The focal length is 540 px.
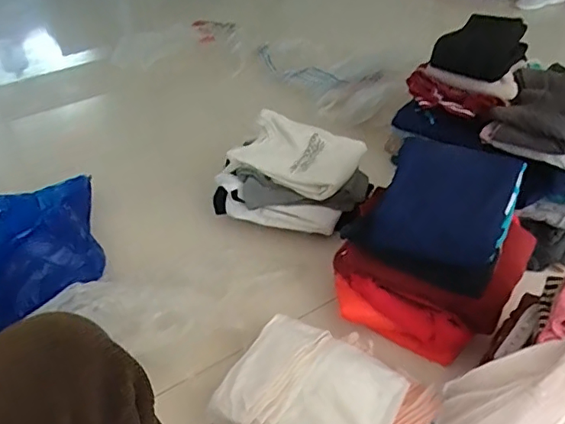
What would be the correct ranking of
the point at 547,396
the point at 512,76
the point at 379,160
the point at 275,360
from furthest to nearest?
1. the point at 379,160
2. the point at 512,76
3. the point at 275,360
4. the point at 547,396

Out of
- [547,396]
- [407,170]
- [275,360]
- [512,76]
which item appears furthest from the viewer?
[512,76]

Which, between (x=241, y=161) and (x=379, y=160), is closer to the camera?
(x=241, y=161)

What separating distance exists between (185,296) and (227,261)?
13.4 cm

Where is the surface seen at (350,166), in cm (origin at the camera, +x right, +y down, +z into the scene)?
(14.3, -9.6, 112.0)

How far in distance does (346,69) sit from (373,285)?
0.877 m

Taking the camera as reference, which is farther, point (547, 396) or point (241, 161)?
point (241, 161)

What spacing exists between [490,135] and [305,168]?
0.374 meters

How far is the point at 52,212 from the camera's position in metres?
1.040

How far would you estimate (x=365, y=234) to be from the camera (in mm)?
875

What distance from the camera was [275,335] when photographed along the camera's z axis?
0.871m

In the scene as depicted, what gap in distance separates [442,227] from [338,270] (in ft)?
0.620

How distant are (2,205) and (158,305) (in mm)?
397

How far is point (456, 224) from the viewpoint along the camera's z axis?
2.705 feet

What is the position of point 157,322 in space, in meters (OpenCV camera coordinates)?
(-0.203, 0.179, 0.885)

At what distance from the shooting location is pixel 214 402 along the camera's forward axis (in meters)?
0.794

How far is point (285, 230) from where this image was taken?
111.7 centimetres

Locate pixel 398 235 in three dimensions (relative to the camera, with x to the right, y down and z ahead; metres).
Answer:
(0.183, 0.037, 0.848)

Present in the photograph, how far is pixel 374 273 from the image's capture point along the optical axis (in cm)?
87.4

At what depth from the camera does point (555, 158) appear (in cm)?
96.9

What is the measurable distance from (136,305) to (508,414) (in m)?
0.753

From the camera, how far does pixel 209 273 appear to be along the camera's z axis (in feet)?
3.276

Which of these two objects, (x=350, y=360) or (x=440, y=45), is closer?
(x=350, y=360)
